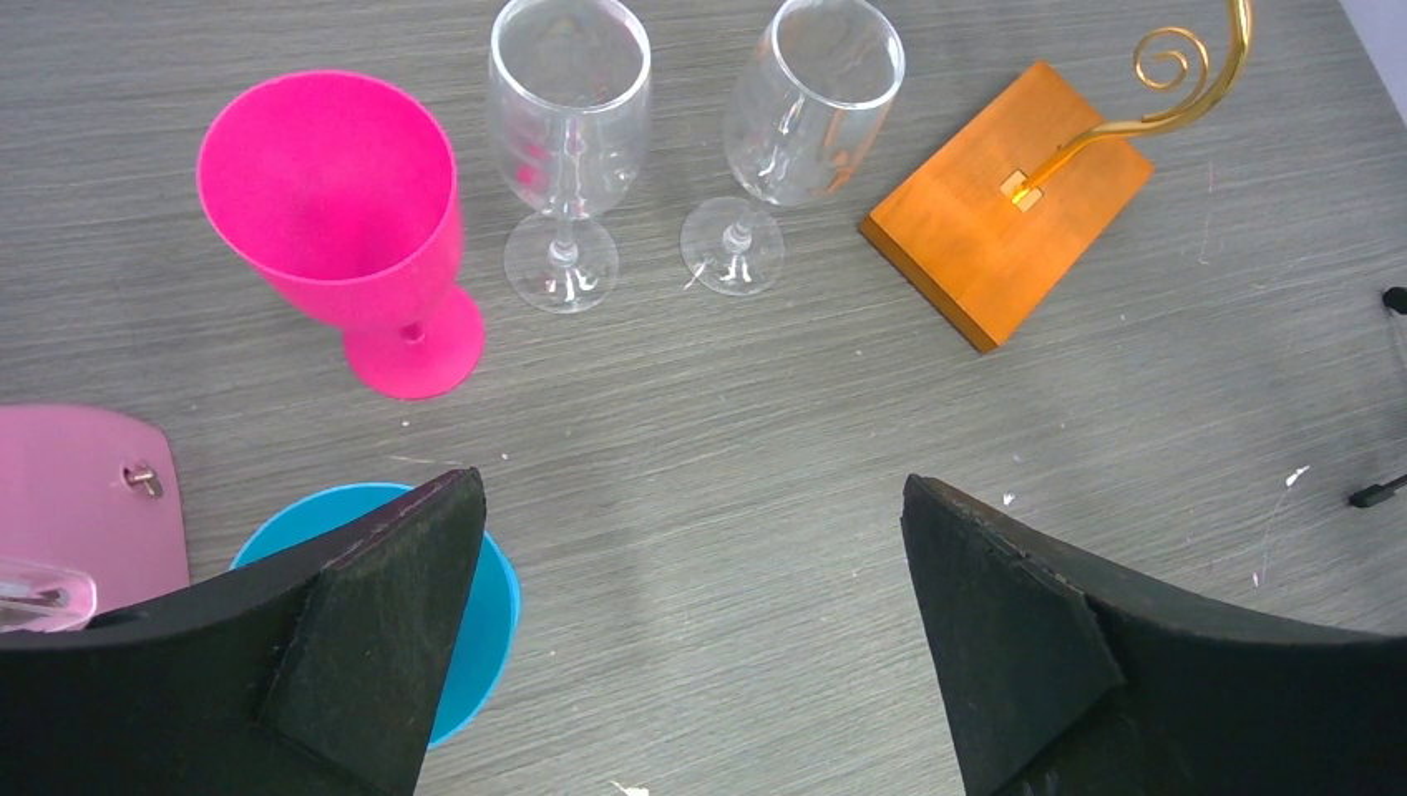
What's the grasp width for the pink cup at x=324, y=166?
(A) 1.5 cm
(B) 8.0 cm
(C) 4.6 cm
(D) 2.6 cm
B
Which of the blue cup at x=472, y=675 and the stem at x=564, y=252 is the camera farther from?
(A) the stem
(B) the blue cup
A
